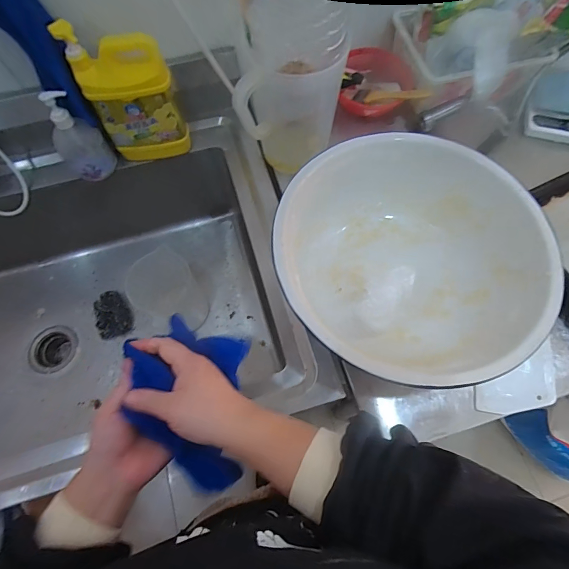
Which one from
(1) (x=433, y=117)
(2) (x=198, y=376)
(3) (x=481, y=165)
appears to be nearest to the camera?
(2) (x=198, y=376)

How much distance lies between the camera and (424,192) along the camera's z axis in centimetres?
61.3

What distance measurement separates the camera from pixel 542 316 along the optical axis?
0.463m

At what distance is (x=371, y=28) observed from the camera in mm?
768

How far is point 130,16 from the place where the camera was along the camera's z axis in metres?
0.573

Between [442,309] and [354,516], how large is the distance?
45.8 centimetres

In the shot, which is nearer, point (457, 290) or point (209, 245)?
point (457, 290)

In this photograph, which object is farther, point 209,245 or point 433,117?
point 209,245

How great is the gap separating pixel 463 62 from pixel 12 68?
2.759ft

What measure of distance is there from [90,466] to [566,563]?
1.145ft

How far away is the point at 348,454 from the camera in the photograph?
0.269 m

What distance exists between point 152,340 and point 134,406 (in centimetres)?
6.4

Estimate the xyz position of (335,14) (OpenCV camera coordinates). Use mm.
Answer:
(66, -347, 455)

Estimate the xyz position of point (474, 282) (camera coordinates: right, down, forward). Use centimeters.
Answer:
(32.1, -0.3, 58.9)

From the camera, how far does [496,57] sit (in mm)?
627

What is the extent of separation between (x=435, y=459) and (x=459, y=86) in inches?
29.31

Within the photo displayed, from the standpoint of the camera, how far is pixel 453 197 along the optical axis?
1.950 ft

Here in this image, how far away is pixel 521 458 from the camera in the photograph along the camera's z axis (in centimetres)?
121.4

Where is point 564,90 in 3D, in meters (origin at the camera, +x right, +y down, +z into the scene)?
(0.575, -0.398, 0.718)

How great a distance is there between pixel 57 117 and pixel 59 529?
65.0cm

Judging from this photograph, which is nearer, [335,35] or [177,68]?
[335,35]

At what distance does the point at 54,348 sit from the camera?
90.4 centimetres

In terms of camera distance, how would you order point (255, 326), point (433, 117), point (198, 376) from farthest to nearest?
point (255, 326), point (433, 117), point (198, 376)
